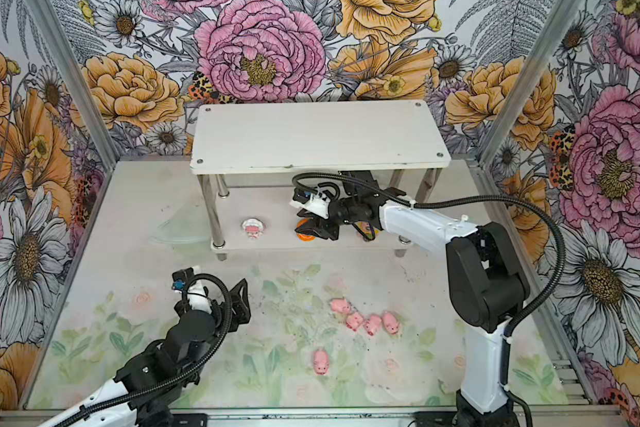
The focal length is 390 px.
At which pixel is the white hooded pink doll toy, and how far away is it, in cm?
(253, 227), 92.2 cm
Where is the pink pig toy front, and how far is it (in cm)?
(321, 360), 82.6 cm
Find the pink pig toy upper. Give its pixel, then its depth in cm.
(341, 305), 90.0 cm
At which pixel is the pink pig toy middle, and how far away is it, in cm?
(372, 324), 87.0 cm
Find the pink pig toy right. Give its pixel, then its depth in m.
(388, 320), 0.883 m
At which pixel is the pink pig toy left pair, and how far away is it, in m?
(353, 321), 0.874 m
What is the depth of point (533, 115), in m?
1.050
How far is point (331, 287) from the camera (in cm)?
95.6
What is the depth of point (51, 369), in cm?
82.9
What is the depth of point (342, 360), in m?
0.847
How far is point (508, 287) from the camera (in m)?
0.550
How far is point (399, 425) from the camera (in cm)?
79.4
